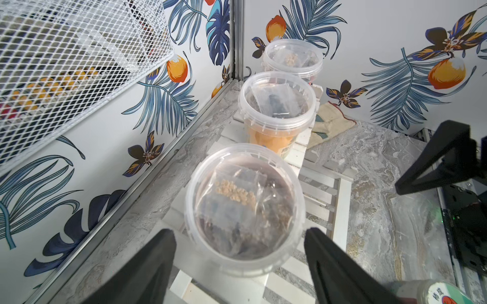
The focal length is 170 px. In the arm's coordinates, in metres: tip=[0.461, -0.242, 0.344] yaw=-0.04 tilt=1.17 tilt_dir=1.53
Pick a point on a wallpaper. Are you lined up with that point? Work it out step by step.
Wallpaper: at (66, 186)
Spot straight below the gripper: (241, 280)
Error right in the image ≈ -0.341 m
Error up in the image ≈ 0.131 m
Image right, in the arm's axes = (cos(yaw), sin(yaw)) = (cos(-0.04), sin(-0.04)) = (0.999, -0.040)
Image up, in the arm's axes = (-sin(yaw), cos(yaw)) = (0.040, 0.999)
Move = error right × image right + error up × image up = -0.341 × (0.999, -0.040) + 0.131 × (0.040, 0.999) = (-0.335, 0.145) m
New position = tip + move = (0.461, -0.242) + (-0.335, 0.145) = (0.126, -0.097) m
Distance to move = √((-0.335)² + 0.145²) = 0.365 m
Lined up (within 0.02 m)? 0.365 ≥ 0.02, so no
